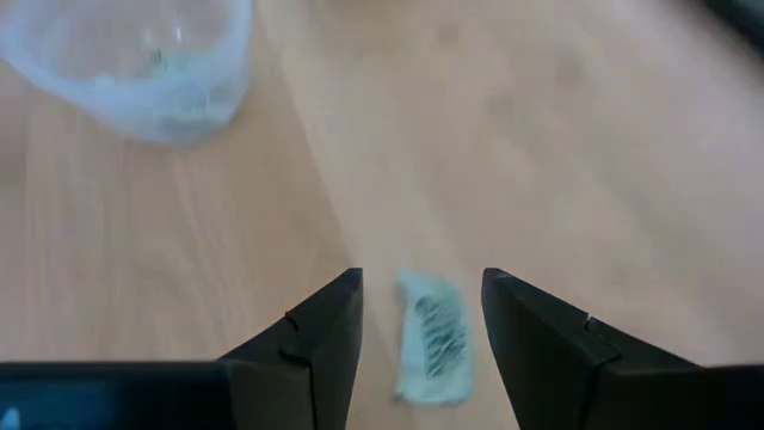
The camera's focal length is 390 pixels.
Along the approach direction, how far is the green-white packet at 432,341 past the fingertips?
1: 4 centimetres
2: 2 centimetres
1
what's the side-to-side gap from the fingers to the green-white packet at 432,341
(Unit: centimeters) A rough figure will do.
Right: 1 centimetre.
Give the up/down error between the gripper's forward axis and the green-white packet at 432,341, measured in the wrist camera view.
1: down: 5 centimetres
2: up: 5 centimetres
1
